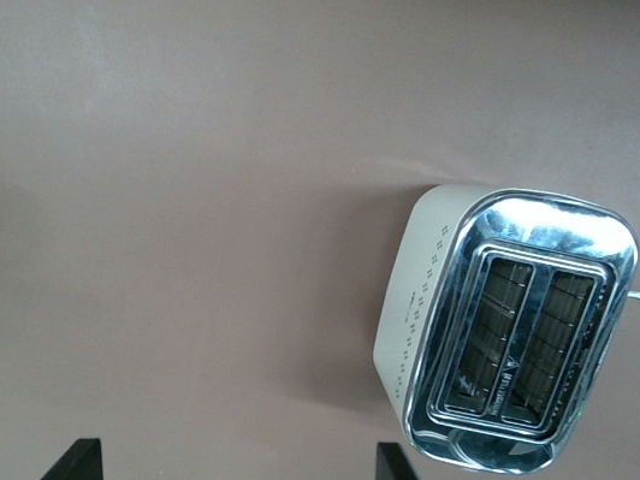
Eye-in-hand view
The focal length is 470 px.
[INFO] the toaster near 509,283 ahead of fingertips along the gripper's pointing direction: 23.5 centimeters
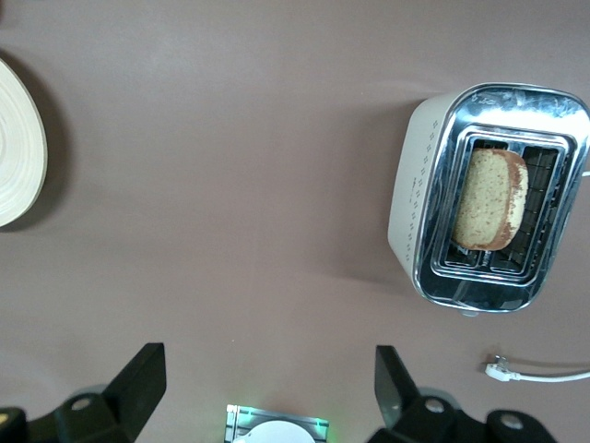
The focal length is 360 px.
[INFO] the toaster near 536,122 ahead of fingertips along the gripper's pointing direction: 20.7 centimeters
